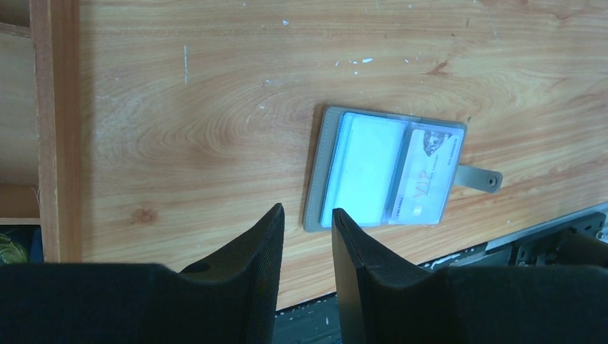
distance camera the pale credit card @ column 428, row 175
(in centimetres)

28.3

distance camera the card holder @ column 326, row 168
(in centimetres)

24.3

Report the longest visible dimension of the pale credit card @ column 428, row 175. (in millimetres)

93

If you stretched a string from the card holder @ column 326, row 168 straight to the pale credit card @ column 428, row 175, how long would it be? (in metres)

0.104

